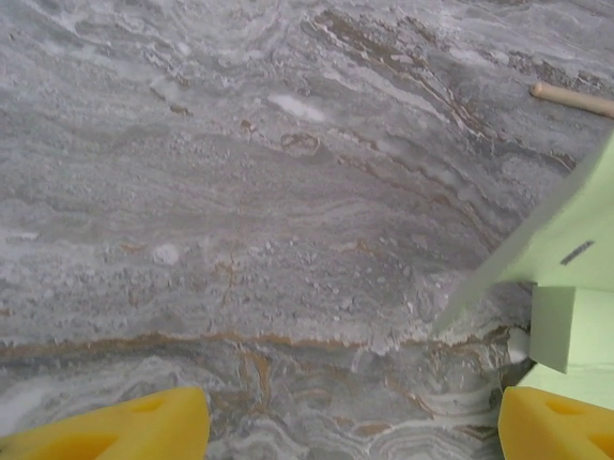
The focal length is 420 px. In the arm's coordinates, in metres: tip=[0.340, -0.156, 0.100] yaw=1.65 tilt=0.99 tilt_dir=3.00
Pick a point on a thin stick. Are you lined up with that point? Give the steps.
Thin stick: pixel (583, 100)
Going straight down, the gripper lands at: (286, 442)
Error right in the image ≈ 0.214 m
Error up in the image ≈ 0.251 m
Image right, in the arm's axes = (cos(yaw), sin(yaw)) = (cos(1.65), sin(1.65)) = (-0.079, 0.997)
Image up, in the arm's axes = (-sin(yaw), cos(yaw)) = (-0.997, -0.079)
Move = error right * image right + error up * image up = 0.214 * (-0.079, 0.997) + 0.251 * (-0.997, -0.079) = (-0.267, 0.194) m
Target = tip + move = (0.340, -0.156) + (-0.267, 0.194) = (0.073, 0.038) m
Distance to move = sqrt((-0.267)^2 + 0.194^2) = 0.330 m
Lined up (within 0.02 m)? 0.330 >= 0.02, so no
